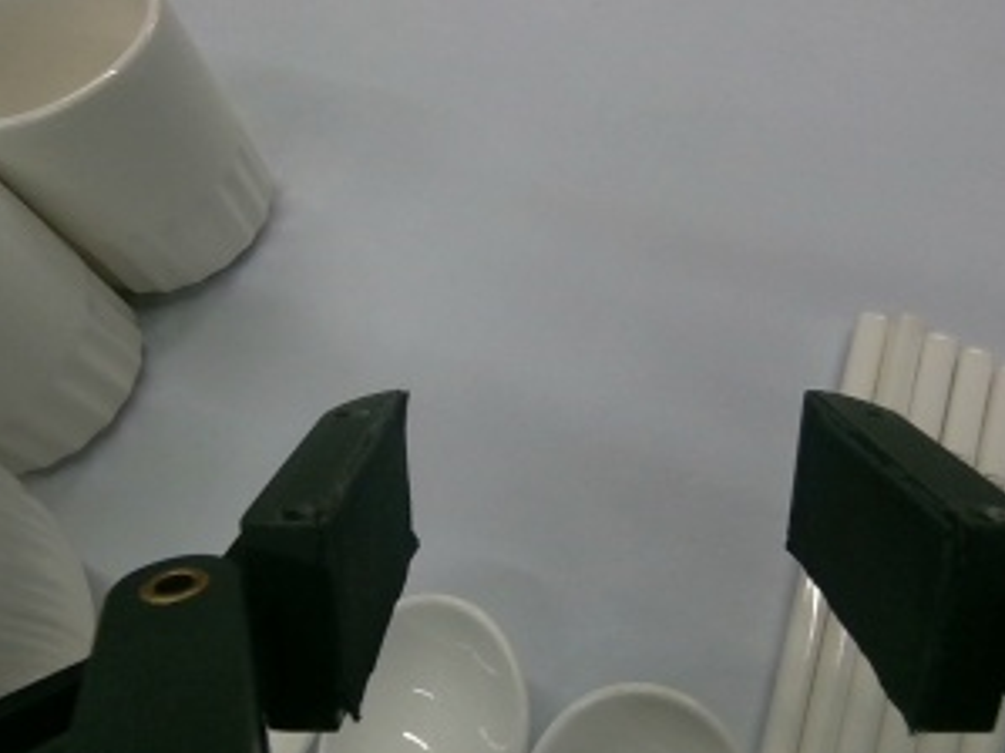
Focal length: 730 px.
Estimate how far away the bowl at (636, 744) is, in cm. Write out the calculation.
Real size ~ 3.6 cm
Edges: (539, 742), (734, 742)
Size in the image = 734 - 539 = 195 px
Distance = focal length * real size / size in the image = 730 * 3.6 / 195 = 13.5 cm
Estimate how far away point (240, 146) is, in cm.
21.3
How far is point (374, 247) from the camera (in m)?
0.222
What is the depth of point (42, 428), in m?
0.186
